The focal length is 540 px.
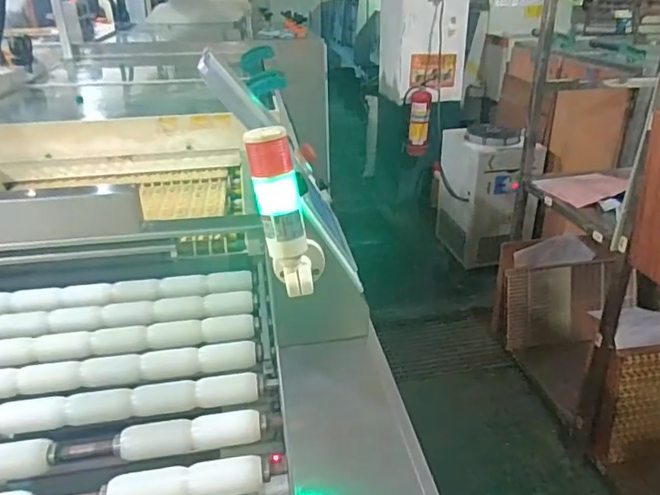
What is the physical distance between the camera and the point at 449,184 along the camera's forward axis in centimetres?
263.5

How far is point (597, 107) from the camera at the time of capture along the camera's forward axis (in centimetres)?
210.0

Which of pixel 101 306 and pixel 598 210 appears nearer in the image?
pixel 101 306

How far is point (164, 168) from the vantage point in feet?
5.400

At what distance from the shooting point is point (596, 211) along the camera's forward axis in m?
1.662

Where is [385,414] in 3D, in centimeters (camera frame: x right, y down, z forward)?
(6.9, 20.8, 66.6)

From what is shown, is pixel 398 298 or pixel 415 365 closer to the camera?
pixel 415 365

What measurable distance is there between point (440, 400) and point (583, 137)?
1.246 metres

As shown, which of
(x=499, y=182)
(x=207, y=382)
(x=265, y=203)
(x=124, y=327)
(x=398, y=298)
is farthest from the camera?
(x=398, y=298)

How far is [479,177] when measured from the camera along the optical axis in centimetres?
239.0

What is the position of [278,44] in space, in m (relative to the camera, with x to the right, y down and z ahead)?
(-0.232, -0.922, 2.457)

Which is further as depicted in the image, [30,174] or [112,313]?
[30,174]

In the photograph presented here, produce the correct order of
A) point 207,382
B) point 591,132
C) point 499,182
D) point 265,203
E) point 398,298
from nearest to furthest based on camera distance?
point 265,203, point 207,382, point 591,132, point 499,182, point 398,298

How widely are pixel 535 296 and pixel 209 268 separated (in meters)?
1.426

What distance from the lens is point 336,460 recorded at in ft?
2.017

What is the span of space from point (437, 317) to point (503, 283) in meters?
0.476

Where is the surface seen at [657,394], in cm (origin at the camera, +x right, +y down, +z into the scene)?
(98.5, 44.4, 157.1)

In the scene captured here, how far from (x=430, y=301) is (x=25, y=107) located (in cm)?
184.6

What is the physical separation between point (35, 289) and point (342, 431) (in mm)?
693

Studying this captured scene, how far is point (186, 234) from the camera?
48.87 inches

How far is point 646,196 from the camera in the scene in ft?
4.179

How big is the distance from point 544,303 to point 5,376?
1.825 meters

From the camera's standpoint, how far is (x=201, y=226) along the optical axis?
4.220ft
